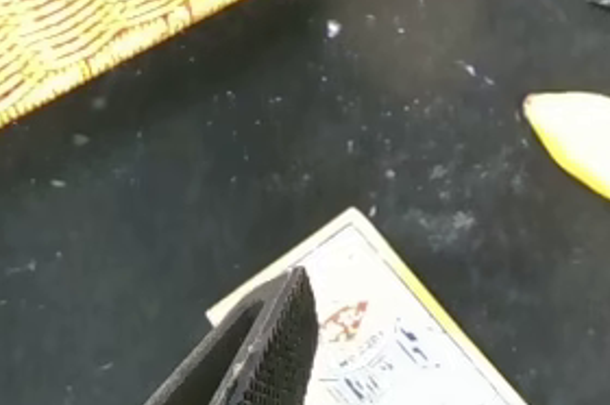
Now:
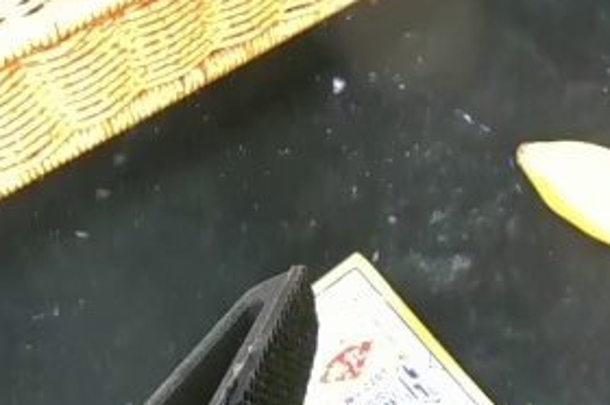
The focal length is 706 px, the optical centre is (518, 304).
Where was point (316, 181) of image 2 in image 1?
[310, 131]
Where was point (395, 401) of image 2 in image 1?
[392, 365]
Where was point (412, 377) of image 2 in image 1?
[411, 340]
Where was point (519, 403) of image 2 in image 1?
[522, 370]
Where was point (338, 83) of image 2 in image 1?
[333, 27]
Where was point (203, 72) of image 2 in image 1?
[188, 11]
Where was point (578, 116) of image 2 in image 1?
[588, 67]
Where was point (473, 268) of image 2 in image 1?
[477, 227]
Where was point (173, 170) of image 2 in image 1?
[156, 117]
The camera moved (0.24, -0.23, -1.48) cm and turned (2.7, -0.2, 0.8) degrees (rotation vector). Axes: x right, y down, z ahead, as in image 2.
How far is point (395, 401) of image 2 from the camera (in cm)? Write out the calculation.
Match in image 1: (392, 365)
Lens distortion: small
With the camera's turn undone = (392, 365) rotated by (-2.7, 0.2, -0.8) degrees = (395, 400)
Disparity in y = 400 - 401 = -1 px, too small to triangulate
Estimated depth ≈ 24.8 cm
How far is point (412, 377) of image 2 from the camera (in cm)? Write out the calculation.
Match in image 1: (411, 340)
Lens distortion: small
With the camera's turn undone = (411, 340) rotated by (-2.7, 0.2, -0.8) degrees = (414, 375)
Disparity in x = 414 - 412 = 2 px, too small to triangulate
Estimated depth ≈ 25.1 cm
